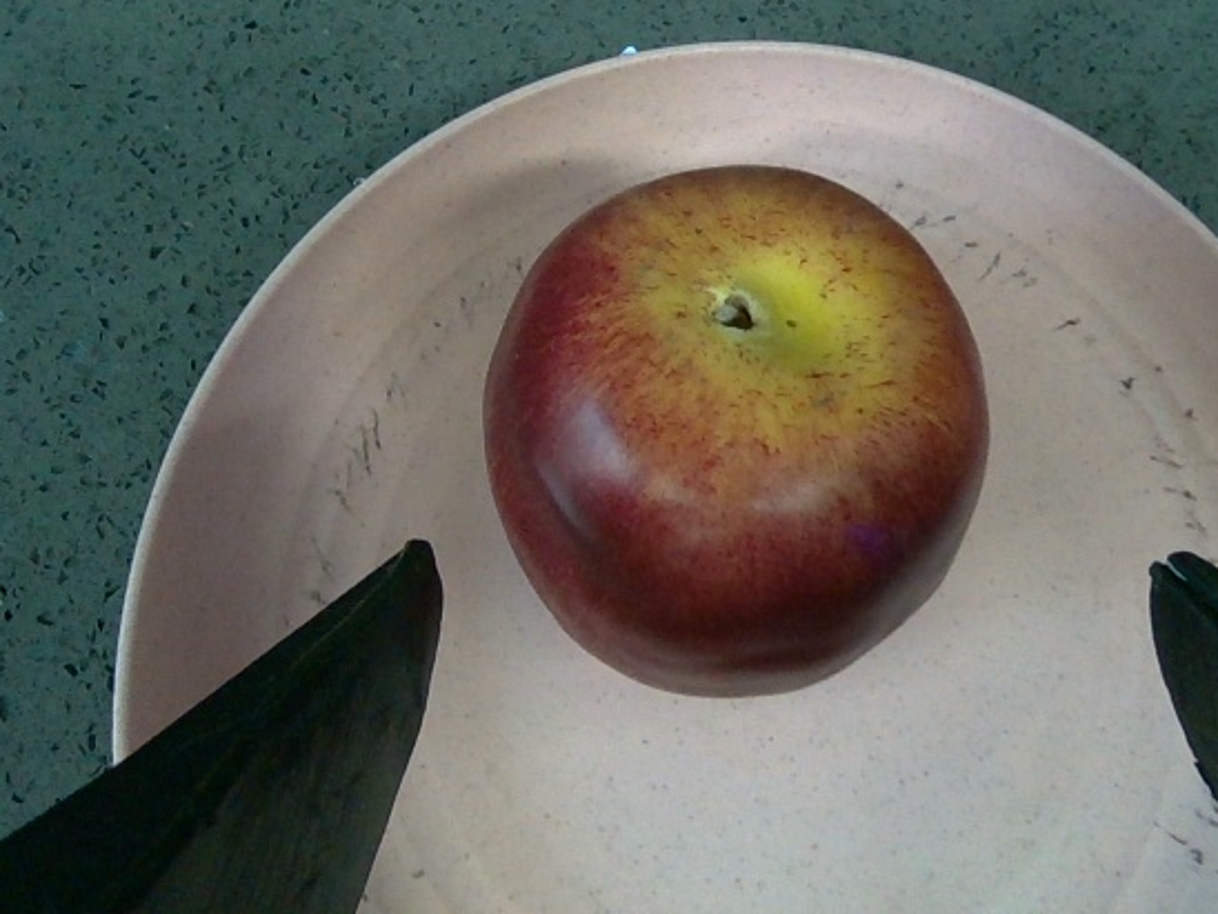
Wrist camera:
Which horizontal direction does the plate at (994, 763) take toward the apple in this image, right or left?
Left
If the robot picked up the apple, which way would it have to carry it in the image to reach the plate at (994, 763), down or up?
Down
if the fingers only open to 3.9 cm, is the apple too wide for them?
Yes
Moving the apple so it sits at the plate at (994, 763): farther from the camera, or closer to the camera?
Farther
